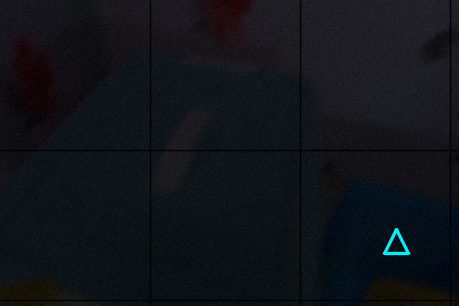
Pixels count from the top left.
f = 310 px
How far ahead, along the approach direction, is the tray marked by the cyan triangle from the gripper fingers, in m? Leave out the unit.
0.233
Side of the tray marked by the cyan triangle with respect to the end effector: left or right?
right
